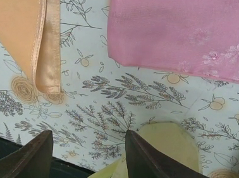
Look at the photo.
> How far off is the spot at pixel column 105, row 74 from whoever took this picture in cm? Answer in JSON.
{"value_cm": 25.9}
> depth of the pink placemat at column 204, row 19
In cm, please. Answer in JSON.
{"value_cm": 20.3}
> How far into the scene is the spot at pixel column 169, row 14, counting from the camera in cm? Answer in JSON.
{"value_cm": 20.6}
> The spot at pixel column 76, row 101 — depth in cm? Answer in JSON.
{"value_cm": 28.8}
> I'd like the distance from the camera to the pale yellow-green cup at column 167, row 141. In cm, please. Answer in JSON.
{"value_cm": 23.3}
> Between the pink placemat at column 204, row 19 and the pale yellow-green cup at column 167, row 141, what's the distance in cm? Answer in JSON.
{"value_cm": 10.8}
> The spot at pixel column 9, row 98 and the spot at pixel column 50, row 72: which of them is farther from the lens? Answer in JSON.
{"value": "spot at pixel column 9, row 98"}
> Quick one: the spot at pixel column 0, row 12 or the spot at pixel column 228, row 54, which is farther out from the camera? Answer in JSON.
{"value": "spot at pixel column 0, row 12"}
